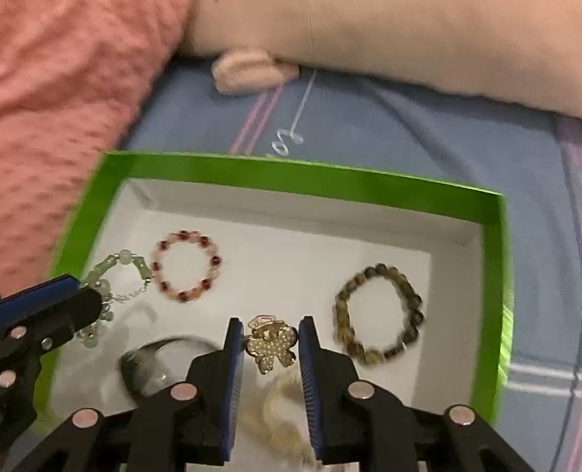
**What's the distance to pixel 335,34 from the camera position, in inches? Round it.**
Approx. 11 inches

**What's the distance to pixel 481,140 from the camera position, in inches? Round it.**
Approx. 11 inches

**What's the distance to pixel 224,392 from the camera position, in inches? Round it.**
Approx. 3 inches

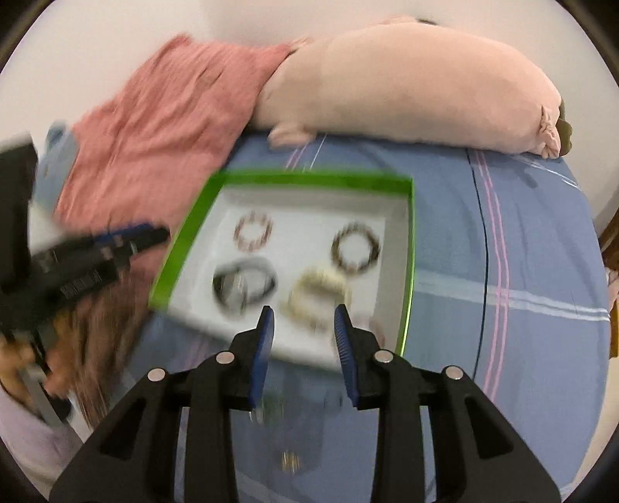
**What's the distance to pixel 230,386 from the camera position, in inches? Round it.**
Approx. 3 inches

**What's the distance to pixel 344,117 from the camera position, in inches? Round it.**
Approx. 14 inches

**What's the distance to pixel 421,94 from the camera position, in inches? Round it.**
Approx. 11 inches

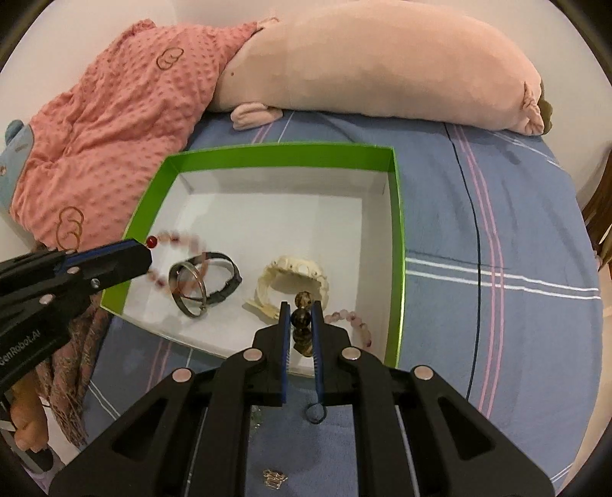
**What's the distance to pixel 355,373 from the camera position, in inches? Round it.**
Approx. 3 inches

**What's the distance to pixel 462,92 from the camera position, in inches? Round it.**
Approx. 9 inches

**What's the distance to pixel 249,59 from the camera position, in inches? Round it.**
Approx. 12 inches

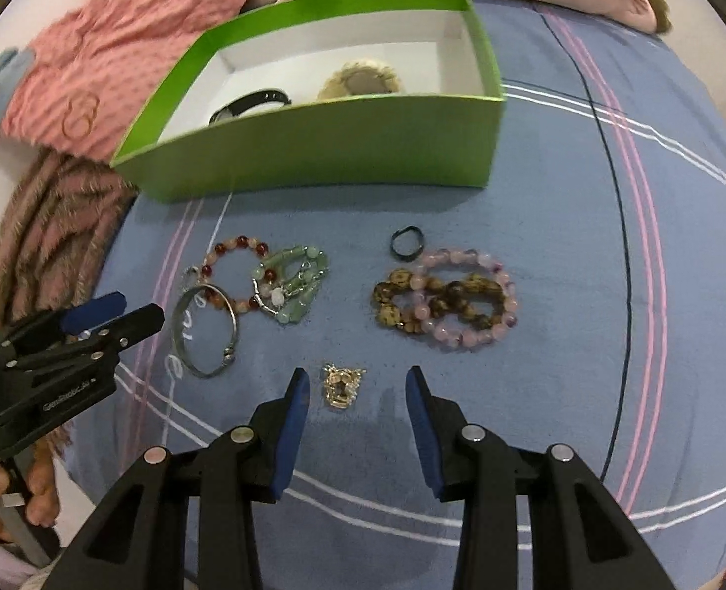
**What's the distance to pixel 382,137 from the camera position, in inches? Round it.**
Approx. 6 inches

**What's the distance to pixel 297,506 from the camera position, in inches? Round it.**
Approx. 6 inches

**What's the distance to pixel 491,247 from the camera position, in inches? Round it.**
Approx. 6 inches

